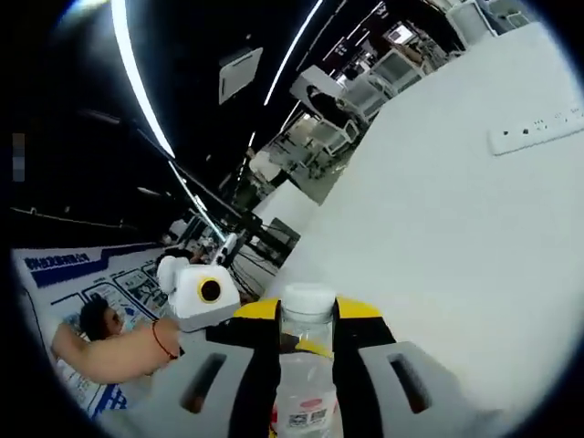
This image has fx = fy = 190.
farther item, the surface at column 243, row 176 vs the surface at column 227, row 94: The surface at column 243, row 176
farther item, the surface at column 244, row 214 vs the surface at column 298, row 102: The surface at column 298, row 102
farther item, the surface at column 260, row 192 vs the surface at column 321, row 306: The surface at column 260, row 192
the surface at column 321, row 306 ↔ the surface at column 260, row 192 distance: 5.38 m
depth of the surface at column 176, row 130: 2.64 m
